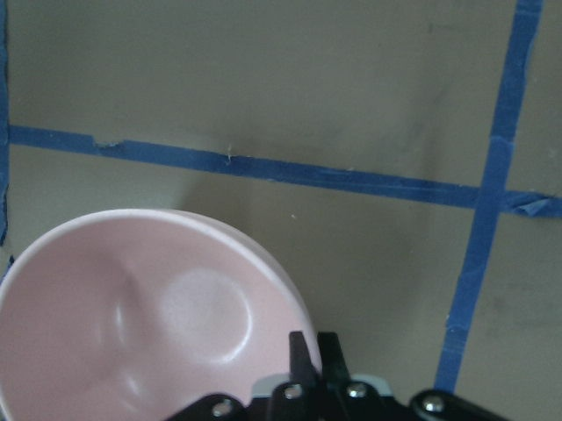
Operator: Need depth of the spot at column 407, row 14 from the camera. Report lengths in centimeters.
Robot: 16.6 centimeters.
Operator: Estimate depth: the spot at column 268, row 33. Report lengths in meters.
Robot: 0.177 meters.
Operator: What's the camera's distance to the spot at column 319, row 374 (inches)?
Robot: 5.3 inches.
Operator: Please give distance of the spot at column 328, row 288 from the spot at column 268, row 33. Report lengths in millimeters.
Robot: 119 millimeters.
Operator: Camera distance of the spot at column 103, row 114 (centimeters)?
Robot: 19.7 centimeters.
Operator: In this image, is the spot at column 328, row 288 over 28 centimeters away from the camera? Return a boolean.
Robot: False
